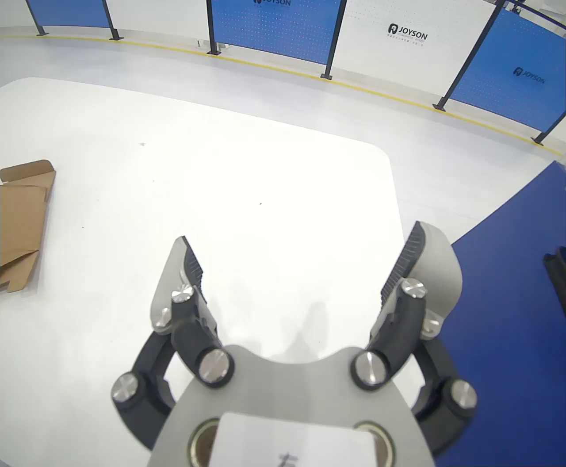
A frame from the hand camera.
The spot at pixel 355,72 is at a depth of 253.5 cm.
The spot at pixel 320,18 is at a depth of 222.4 cm.
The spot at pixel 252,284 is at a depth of 25.2 cm.
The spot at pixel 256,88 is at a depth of 223.5 cm.
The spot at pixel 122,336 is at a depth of 19.7 cm.
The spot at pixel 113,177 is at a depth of 31.5 cm.
